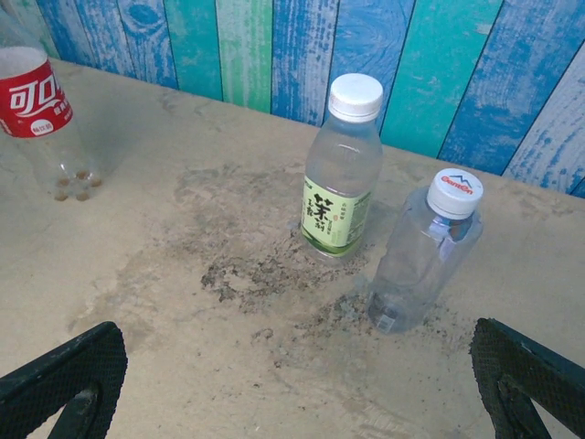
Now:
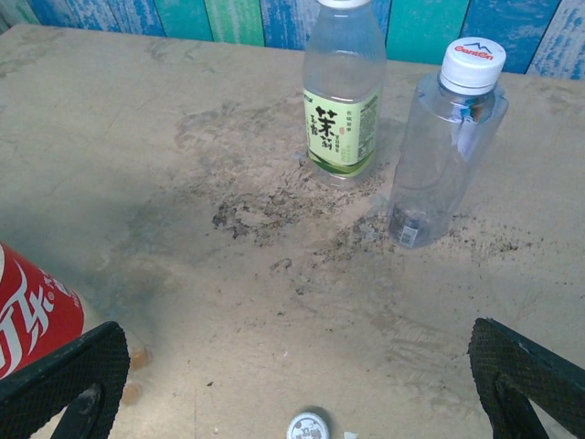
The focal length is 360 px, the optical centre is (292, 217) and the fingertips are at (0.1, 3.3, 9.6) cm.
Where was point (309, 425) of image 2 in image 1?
out of view
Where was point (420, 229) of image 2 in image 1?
[397, 318]
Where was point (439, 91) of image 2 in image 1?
[425, 209]
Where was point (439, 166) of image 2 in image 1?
[419, 271]
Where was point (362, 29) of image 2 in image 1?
[363, 140]
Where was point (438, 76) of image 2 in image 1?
[425, 196]
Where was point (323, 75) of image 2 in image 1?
[324, 169]
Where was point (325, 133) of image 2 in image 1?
[320, 216]
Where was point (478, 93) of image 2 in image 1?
[458, 218]
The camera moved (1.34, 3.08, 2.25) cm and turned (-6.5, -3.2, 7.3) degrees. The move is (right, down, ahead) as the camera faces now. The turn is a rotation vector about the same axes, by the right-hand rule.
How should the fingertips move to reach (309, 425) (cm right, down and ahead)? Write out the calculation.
Same point in image 1: out of view, so can't triangulate
Depth ~ 25.1 cm
Right of the camera = (x - centre x) * depth / focal length = (309 - 292) * 25.1 / 360 = 1.2 cm
Down from the camera = (y - centre y) * depth / focal length = (425 - 217) * 25.1 / 360 = 14.5 cm
From the fingertips = (right, down, depth) - fingertips = (1.2, 14.5, 25.1) - (0.1, 3.3, 9.6) = (1.1, 11.2, 15.5) cm
Between the fingers? no
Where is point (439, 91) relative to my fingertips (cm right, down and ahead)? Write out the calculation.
Same point in image 1: (425, 209)
Lens distortion: small
Corrected for the turn = (425, 209) rotated by (6.5, 3.2, -7.3) degrees = (445, 148)
Parallax in y = 148 - 91 = 57 px
Pixels from centre = 148 - 217 = -69 px
Depth = (focal length * move down - pixels from centre * move ahead) / parallax = (360 * 3.08 - (-69) * 2.25) / 57 = (1108.8 - (-155.25)) / 57 = 1264.05 / 57 = 22.2 cm
Right of the camera = (x - centre x) * depth / focal length = (439 - 292) * 22.2 / 360 = 9.1 cm
Down from the camera = (y - centre y) * depth / focal length = (91 - 217) * 22.2 / 360 = -7.8 cm
From the fingertips = (right, down, depth) - fingertips = (9.1, -7.8, 22.2) - (0.1, 3.3, 9.6) = (9.0, -11.1, 12.6) cm
Between the fingers? no
